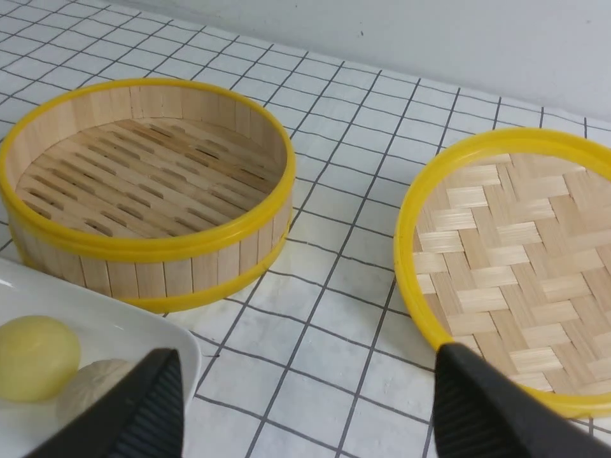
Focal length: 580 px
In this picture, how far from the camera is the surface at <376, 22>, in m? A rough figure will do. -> 0.70 metres
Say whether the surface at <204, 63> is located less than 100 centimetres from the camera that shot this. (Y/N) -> Y
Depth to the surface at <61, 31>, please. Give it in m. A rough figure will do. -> 0.74 metres
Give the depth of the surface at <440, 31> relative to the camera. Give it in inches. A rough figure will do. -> 27 inches
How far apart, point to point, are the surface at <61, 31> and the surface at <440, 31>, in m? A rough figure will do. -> 0.47 metres
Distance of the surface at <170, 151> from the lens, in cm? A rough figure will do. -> 51 centimetres
